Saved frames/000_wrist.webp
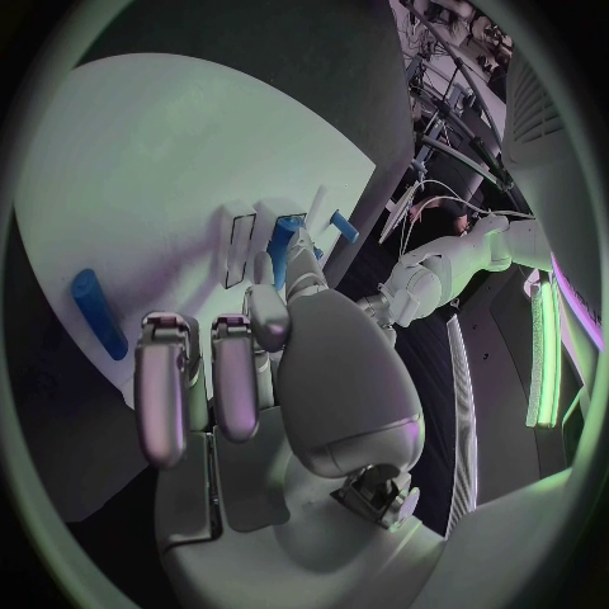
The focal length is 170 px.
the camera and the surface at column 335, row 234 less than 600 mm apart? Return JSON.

{"value": true}

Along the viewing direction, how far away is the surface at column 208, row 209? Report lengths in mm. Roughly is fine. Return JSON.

{"value_mm": 89}

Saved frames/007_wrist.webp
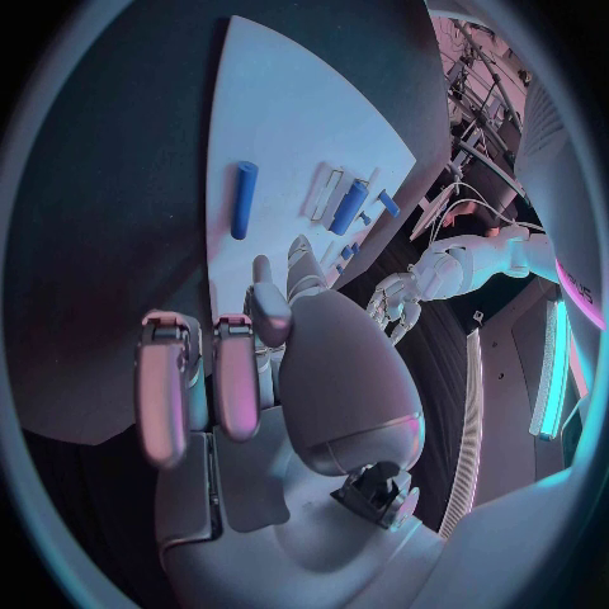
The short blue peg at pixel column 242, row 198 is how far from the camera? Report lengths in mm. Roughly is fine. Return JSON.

{"value_mm": 104}

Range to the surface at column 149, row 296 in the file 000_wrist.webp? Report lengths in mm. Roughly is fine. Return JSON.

{"value_mm": 84}

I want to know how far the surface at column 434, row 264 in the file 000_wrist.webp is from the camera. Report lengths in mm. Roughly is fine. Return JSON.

{"value_mm": 269}

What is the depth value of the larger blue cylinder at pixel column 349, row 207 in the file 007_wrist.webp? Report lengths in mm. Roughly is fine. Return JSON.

{"value_mm": 183}

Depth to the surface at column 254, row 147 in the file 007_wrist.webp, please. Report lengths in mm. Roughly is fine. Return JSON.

{"value_mm": 96}

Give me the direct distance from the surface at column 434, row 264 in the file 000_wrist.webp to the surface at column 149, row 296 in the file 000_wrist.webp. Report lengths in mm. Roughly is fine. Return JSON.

{"value_mm": 408}

